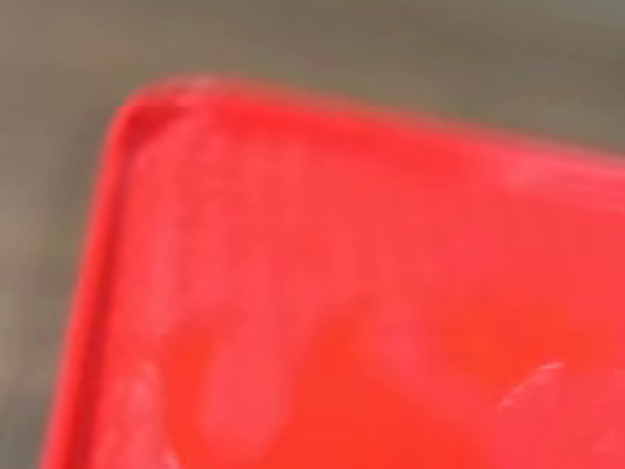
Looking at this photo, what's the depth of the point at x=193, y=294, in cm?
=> The depth is 32.1cm.
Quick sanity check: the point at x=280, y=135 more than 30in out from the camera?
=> no
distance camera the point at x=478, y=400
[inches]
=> 12.6in.
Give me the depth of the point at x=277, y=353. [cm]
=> It's about 31.1cm away.
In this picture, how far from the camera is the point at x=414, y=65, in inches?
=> It's about 19.6in away.
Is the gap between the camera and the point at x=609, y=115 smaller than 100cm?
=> yes
